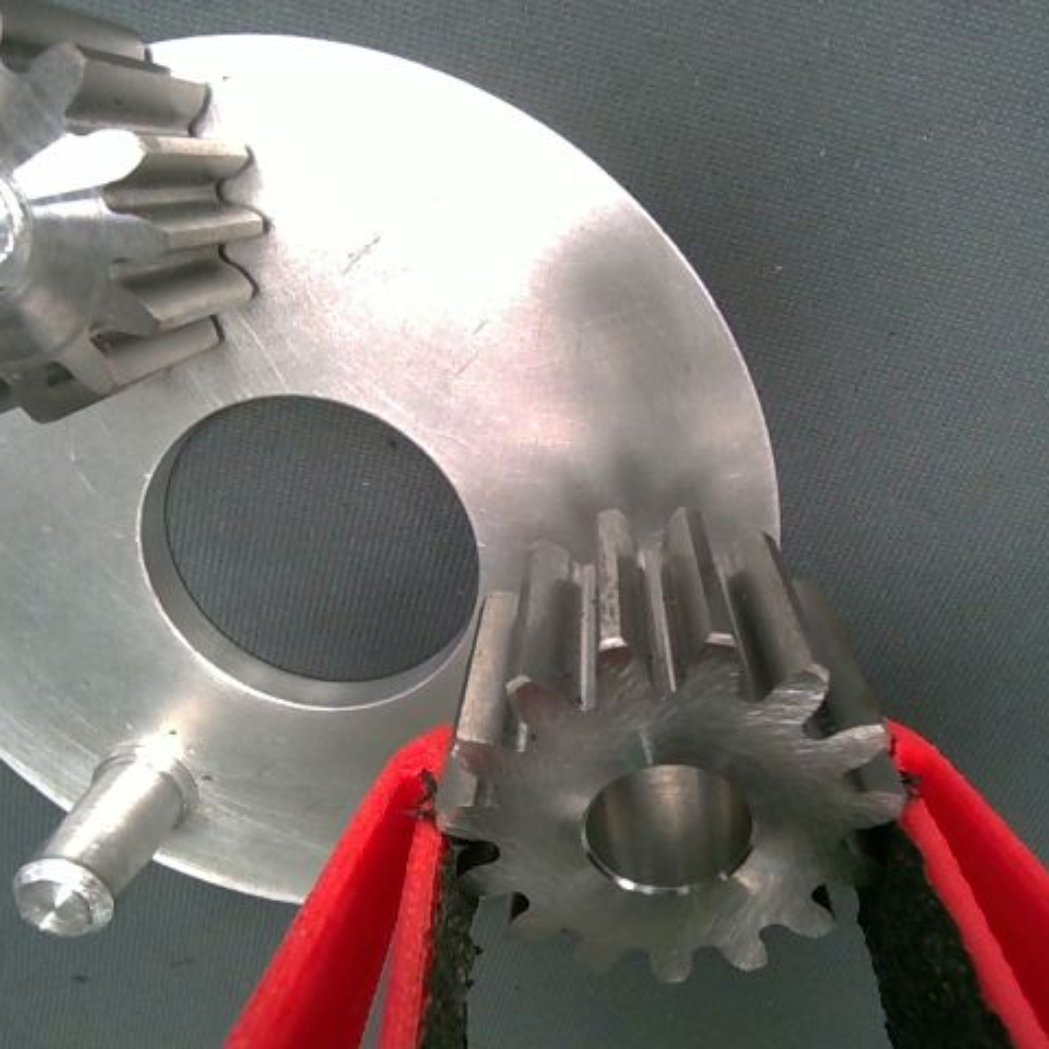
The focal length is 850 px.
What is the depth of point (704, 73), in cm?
10.3
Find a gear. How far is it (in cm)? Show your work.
Pixel: (672, 792)
Edge pixels: (464, 699), (901, 798)
Size in the image = √((901 - 464)² + (798 - 699)²) = 448 px
Actual size ≈ 4.0 cm
Depth = focal length × actual size / size in the image = 850 × 4.0 / 448 = 7.6 cm
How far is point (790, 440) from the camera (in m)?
0.121
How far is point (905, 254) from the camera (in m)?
0.111
